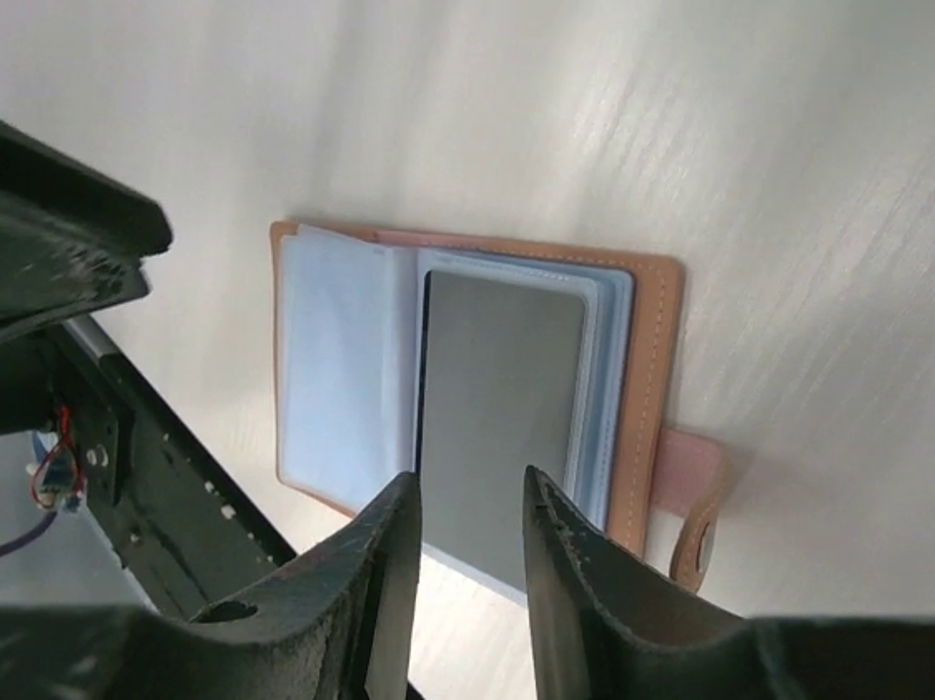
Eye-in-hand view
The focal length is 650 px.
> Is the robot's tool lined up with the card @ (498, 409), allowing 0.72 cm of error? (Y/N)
N
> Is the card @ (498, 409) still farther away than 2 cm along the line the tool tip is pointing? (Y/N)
Y
